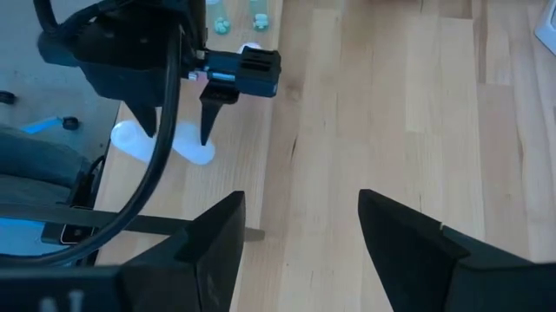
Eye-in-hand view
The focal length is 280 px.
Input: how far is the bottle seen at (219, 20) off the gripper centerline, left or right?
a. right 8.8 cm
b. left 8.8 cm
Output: b
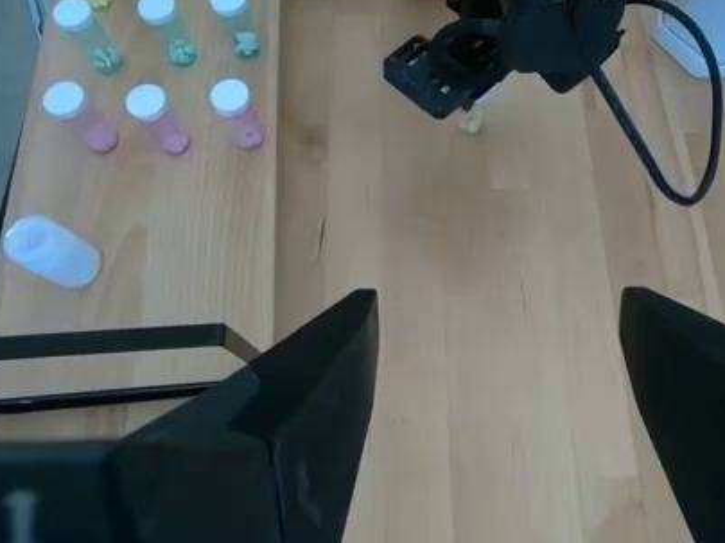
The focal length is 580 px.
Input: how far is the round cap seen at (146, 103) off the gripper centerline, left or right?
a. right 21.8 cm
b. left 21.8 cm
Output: b
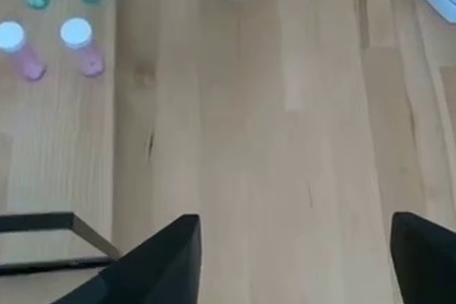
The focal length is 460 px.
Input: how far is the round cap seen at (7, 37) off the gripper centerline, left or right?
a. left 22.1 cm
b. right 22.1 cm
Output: a
